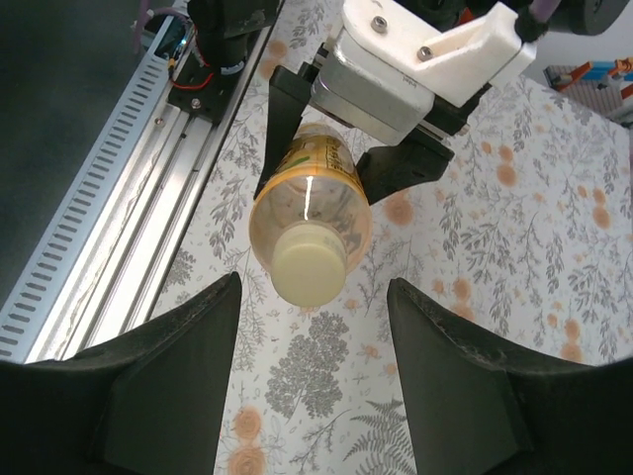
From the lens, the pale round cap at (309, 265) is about 150 millimetres away.
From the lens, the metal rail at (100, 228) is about 427 millimetres away.
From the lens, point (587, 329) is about 597 millimetres away.
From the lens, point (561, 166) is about 680 millimetres away.
